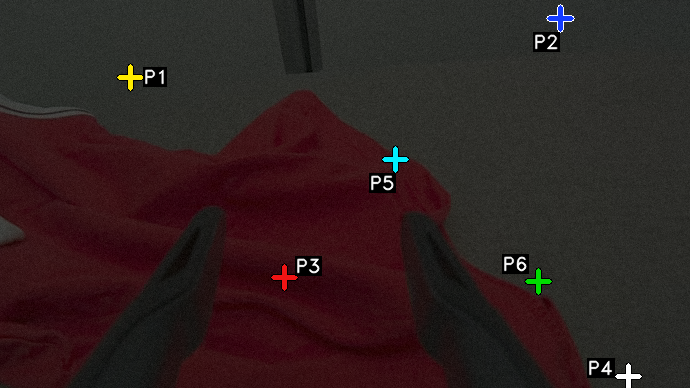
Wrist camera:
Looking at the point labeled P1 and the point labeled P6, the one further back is the point labeled P1.
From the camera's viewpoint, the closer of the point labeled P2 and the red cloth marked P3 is the red cloth marked P3.
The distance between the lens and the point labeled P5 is twenty-seven centimetres.
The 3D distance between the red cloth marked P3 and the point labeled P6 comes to eleven centimetres.
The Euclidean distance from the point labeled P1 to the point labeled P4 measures seventy-nine centimetres.
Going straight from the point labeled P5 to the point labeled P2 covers fifty-four centimetres.
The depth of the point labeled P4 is seventeen centimetres.
